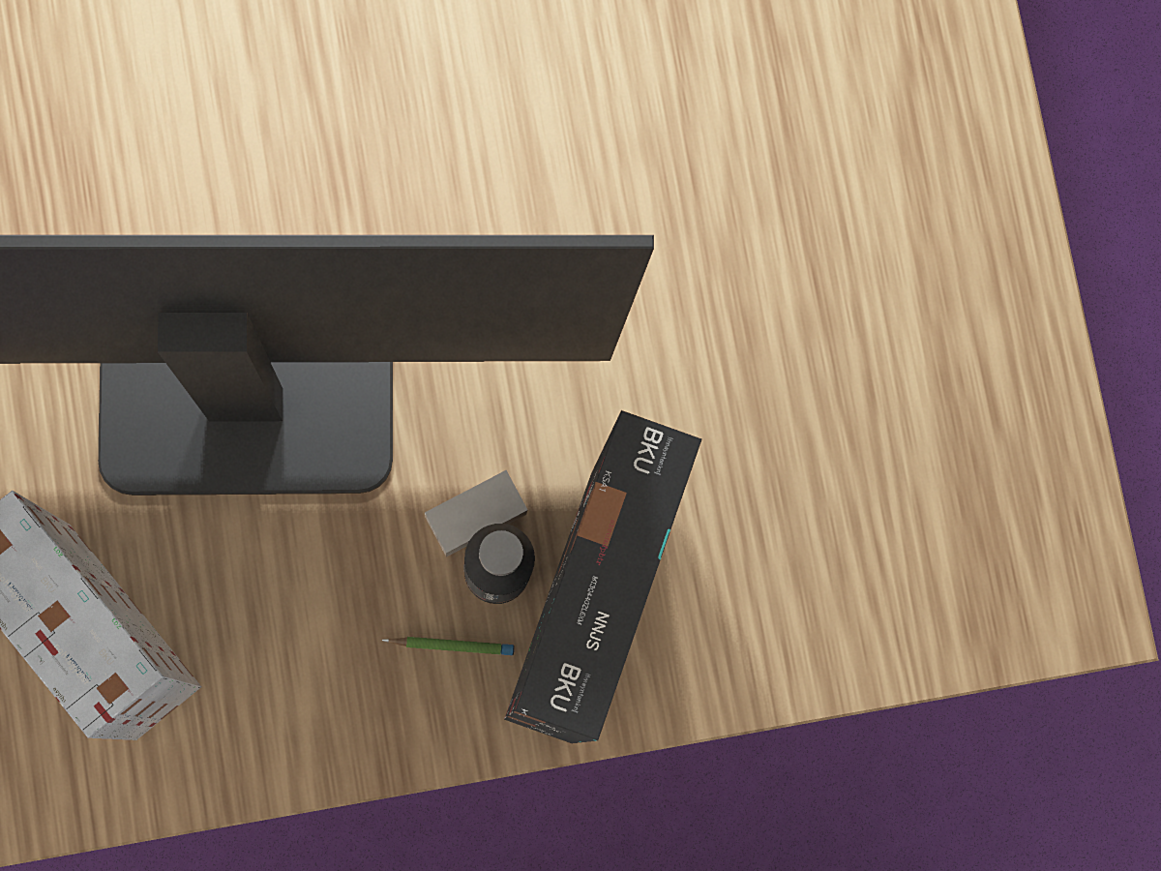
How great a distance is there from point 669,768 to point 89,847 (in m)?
1.027

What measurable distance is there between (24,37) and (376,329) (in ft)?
1.483

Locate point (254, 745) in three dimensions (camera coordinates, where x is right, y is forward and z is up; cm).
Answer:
(-24.1, 151.8, -23.0)

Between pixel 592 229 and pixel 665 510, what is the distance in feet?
1.278

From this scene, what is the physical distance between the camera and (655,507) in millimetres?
1266

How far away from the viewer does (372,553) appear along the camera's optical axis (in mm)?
1545

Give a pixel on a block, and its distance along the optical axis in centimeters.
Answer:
(475,512), 152.3 centimeters

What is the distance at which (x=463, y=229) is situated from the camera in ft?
5.210

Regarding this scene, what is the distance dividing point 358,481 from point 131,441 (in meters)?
0.173

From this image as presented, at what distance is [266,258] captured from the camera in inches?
45.41

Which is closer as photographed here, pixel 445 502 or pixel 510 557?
pixel 510 557

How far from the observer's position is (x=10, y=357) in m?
1.423

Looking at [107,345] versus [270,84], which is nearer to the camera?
[107,345]

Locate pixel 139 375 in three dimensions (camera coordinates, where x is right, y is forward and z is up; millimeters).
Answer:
(-332, 1546, 46)

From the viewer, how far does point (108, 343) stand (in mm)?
1379

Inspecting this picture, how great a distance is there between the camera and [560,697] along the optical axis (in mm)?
1245

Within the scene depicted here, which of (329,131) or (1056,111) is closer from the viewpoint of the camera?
(329,131)

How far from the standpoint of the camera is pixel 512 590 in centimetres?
144.6
